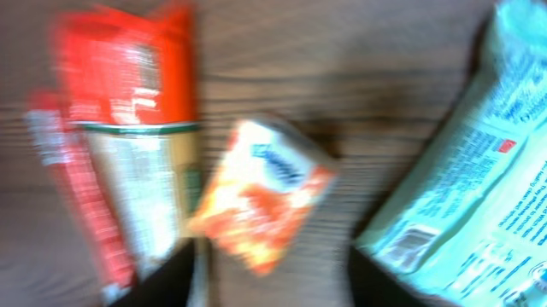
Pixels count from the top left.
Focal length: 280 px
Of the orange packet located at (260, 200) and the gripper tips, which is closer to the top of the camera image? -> the orange packet located at (260, 200)
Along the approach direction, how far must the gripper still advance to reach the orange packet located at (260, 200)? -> 4.4 cm
